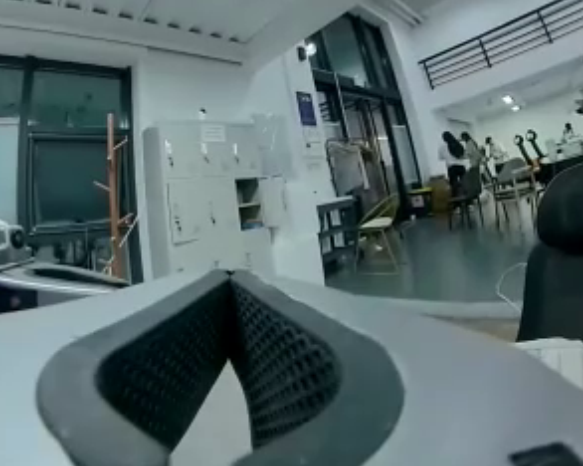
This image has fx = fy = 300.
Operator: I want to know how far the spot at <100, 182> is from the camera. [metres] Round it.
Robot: 2.32 metres.
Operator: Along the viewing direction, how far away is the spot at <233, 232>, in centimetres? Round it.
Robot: 238 centimetres.
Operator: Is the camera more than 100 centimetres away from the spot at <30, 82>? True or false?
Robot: True.
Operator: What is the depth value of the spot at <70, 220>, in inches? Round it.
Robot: 86 inches.
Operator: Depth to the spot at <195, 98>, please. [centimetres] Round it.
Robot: 256 centimetres.
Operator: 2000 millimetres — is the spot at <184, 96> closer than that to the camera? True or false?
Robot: False.
